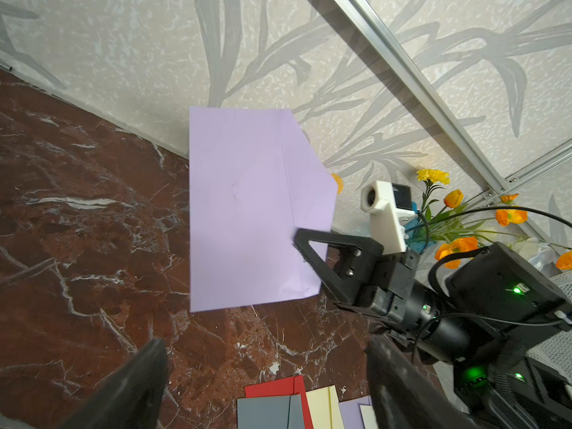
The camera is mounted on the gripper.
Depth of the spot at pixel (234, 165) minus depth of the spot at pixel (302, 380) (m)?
-0.152m
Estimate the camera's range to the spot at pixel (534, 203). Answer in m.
0.736m
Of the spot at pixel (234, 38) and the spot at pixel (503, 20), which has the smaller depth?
the spot at pixel (234, 38)
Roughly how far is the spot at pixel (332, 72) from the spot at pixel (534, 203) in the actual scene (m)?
0.692m
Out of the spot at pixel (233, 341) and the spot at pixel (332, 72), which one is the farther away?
the spot at pixel (332, 72)
